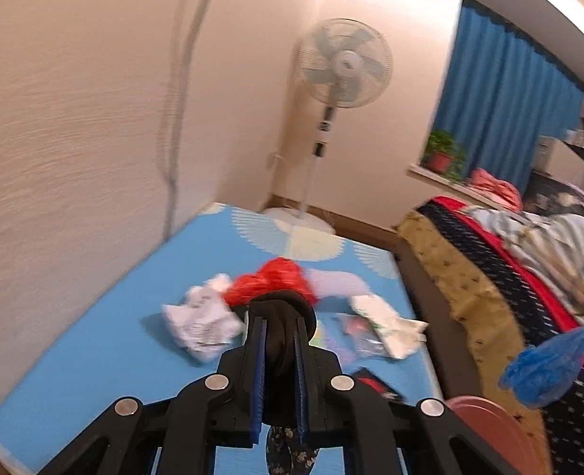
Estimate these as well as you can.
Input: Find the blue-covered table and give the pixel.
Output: (100, 371)
